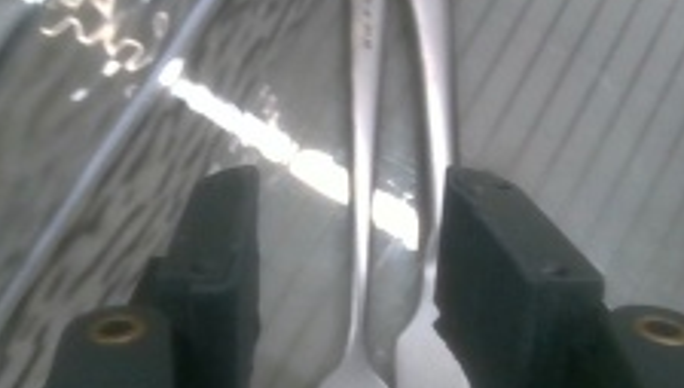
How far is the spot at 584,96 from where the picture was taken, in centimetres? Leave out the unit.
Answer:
21.6
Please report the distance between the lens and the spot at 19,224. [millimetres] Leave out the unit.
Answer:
176
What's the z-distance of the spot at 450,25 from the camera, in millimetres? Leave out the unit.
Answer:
206
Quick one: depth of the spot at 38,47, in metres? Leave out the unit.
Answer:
0.136
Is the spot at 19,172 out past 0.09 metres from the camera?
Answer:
yes
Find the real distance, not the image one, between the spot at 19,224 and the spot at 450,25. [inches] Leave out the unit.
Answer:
5.5
